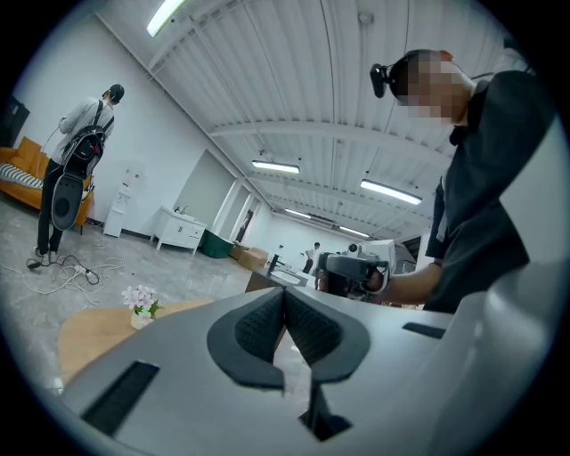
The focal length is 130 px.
Camera-to-point <324, 243> range?
A. 7.5ft
B. 15.8ft
C. 33.5ft
D. 3.5ft
Answer: B
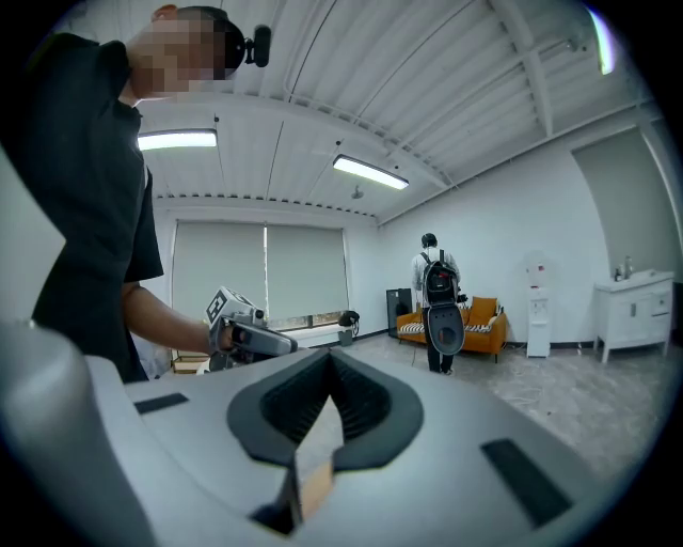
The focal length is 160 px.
Camera-to-point <368, 332> range?
A. 11.8ft
B. 24.6ft
C. 51.3ft
Answer: A
